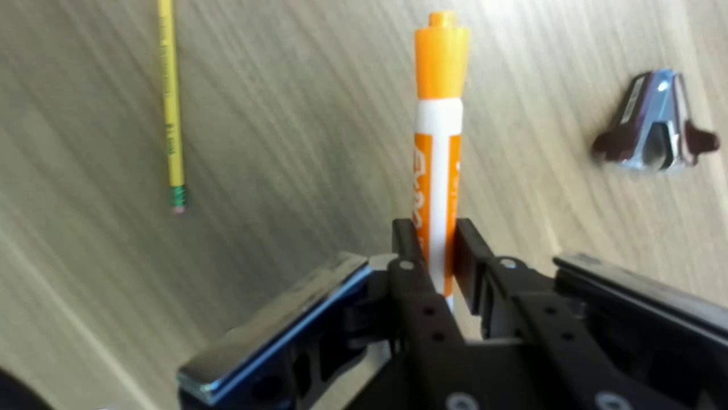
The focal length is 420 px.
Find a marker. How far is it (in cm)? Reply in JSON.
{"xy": [441, 40], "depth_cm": 13.8}
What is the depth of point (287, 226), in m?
0.290
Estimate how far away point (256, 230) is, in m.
0.292
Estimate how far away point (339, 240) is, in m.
0.293
